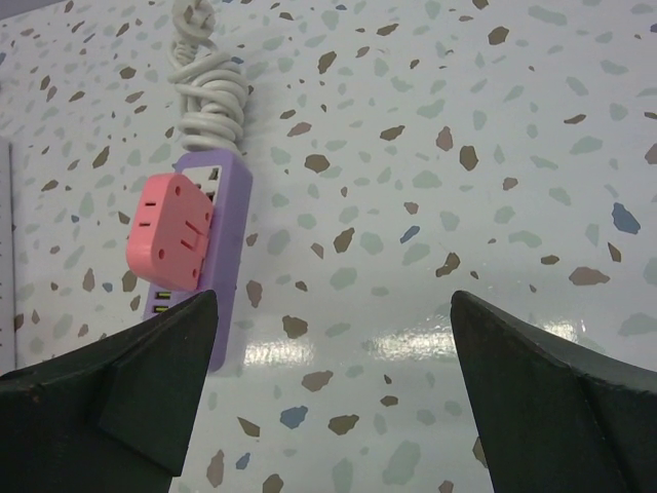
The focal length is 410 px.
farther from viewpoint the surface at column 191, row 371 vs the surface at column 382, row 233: surface at column 382, row 233
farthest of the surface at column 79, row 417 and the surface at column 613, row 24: surface at column 613, row 24
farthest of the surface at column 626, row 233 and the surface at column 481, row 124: surface at column 481, row 124
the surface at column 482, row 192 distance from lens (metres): 0.273
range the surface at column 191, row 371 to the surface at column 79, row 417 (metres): 0.053
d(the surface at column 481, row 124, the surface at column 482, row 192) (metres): 0.055
